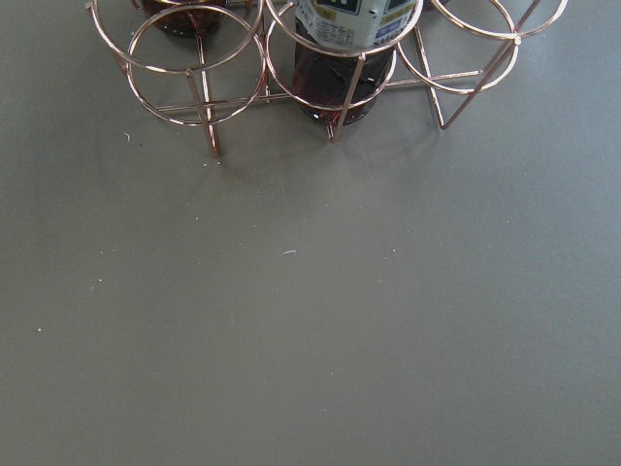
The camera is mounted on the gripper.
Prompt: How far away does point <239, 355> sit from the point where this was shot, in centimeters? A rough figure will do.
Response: That's 31 cm.

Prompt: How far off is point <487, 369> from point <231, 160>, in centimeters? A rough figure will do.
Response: Roughly 24 cm in a straight line.

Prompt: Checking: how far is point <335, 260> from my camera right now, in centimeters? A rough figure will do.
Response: It's about 33 cm away.

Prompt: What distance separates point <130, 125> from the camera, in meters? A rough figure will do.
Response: Roughly 0.34 m from the viewpoint.

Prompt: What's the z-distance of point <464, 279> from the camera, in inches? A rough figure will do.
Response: Point <464, 279> sits about 13 in away.

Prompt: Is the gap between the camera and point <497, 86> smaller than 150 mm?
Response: No

